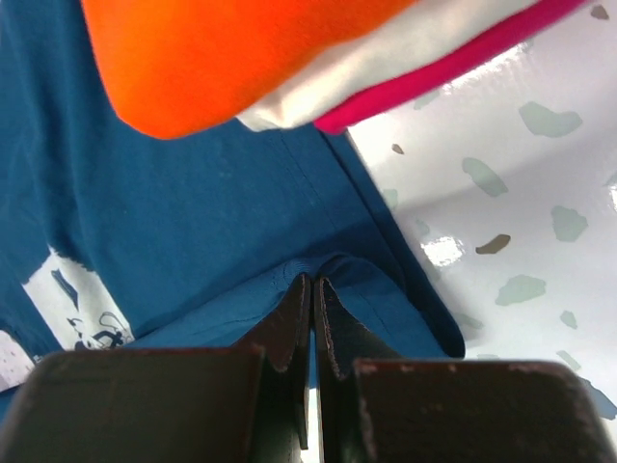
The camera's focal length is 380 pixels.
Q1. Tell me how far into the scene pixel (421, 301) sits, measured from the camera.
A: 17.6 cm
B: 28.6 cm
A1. A

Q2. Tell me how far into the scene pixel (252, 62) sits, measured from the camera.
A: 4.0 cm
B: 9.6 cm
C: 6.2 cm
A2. B

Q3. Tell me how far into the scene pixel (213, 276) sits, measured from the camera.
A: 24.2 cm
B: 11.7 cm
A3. A

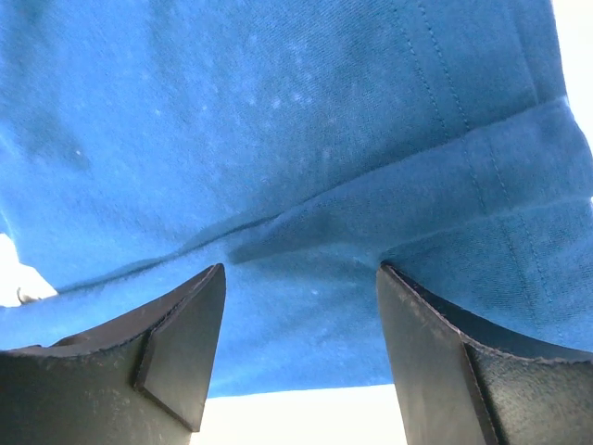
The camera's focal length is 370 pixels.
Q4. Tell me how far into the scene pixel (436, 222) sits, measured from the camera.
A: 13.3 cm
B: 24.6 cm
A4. A

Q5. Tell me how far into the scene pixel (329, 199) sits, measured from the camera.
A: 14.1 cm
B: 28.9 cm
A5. A

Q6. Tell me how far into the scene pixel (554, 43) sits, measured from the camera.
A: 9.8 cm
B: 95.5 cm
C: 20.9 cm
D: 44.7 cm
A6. A

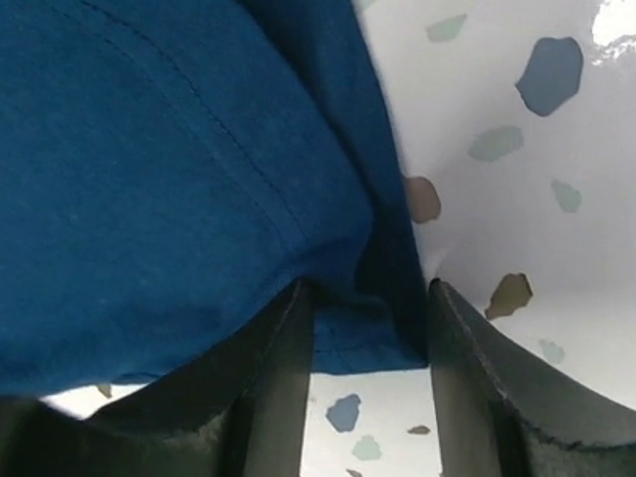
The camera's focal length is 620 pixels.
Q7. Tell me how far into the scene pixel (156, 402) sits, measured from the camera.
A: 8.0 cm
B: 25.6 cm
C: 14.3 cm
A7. A

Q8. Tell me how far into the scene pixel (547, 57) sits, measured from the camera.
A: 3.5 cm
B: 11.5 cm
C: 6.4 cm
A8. B

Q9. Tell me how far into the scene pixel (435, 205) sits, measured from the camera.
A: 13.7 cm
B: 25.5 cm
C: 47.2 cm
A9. A

